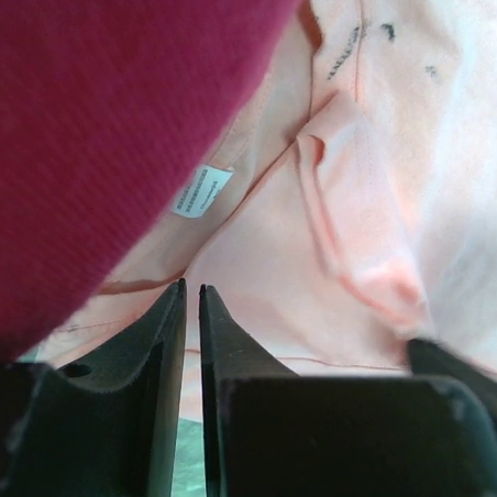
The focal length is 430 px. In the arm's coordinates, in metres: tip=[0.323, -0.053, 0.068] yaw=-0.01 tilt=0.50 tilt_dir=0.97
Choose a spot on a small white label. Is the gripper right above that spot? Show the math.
Small white label: at (202, 190)
Spot straight below the gripper: (163, 231)
Error right in the picture ≈ 0.017 m
Error up in the picture ≈ 0.019 m
Picture right, in the arm's axes = (cos(yaw), sin(yaw)) = (cos(-0.01), sin(-0.01)) = (1.000, -0.010)
Picture up, in the arm's axes = (-sin(yaw), cos(yaw)) = (0.010, 1.000)
Move = error right × picture right + error up × picture up = 0.017 × (1.000, -0.010) + 0.019 × (0.010, 1.000) = (0.017, 0.019) m
New position = tip + move = (0.323, -0.053) + (0.017, 0.019) = (0.340, -0.034) m
Distance to move = √(0.017² + 0.019²) = 0.025 m
Lined up (within 0.02 m)? 0.025 ≥ 0.02, so no
